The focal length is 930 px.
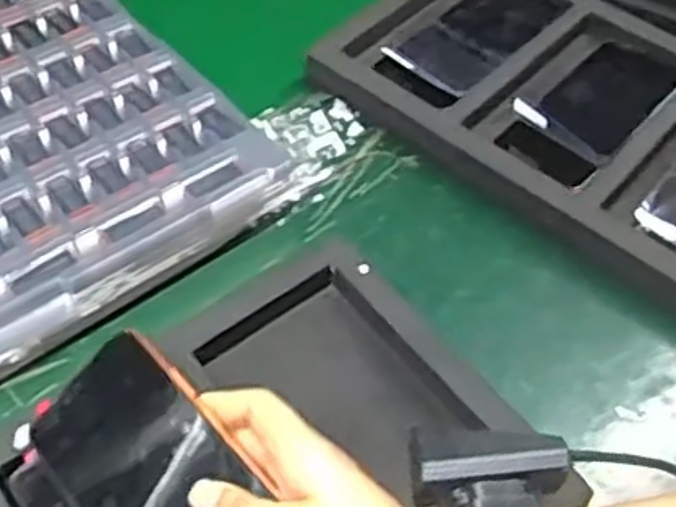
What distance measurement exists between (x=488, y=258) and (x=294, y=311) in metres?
0.148

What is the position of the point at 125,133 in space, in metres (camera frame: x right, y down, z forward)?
(-0.144, -0.082, 0.637)

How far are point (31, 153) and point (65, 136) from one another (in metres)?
0.025

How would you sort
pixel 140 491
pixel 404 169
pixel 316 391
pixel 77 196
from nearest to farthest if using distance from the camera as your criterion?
pixel 140 491, pixel 316 391, pixel 77 196, pixel 404 169

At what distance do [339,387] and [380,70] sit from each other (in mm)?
273

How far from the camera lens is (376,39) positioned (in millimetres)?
715

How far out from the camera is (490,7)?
762 mm

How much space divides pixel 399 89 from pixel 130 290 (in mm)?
249

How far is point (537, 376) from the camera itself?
0.559 metres

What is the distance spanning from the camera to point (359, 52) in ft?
2.331

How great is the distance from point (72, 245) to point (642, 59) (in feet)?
1.509

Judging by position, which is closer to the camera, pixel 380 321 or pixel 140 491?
pixel 140 491

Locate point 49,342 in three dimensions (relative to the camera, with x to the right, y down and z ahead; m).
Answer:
(-0.163, 0.049, 0.547)

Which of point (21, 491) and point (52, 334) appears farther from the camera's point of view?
point (52, 334)

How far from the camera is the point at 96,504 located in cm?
47.5

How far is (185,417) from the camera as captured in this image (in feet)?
1.547

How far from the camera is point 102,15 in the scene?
28.60 inches

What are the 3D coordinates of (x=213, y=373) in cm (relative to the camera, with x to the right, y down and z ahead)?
(-6.9, 6.6, 53.5)

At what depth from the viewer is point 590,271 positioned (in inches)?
23.93

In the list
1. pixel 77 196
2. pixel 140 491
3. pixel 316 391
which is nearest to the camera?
pixel 140 491

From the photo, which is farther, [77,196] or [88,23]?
[88,23]

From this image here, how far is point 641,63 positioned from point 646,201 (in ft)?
0.521

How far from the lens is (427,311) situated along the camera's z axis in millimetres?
585
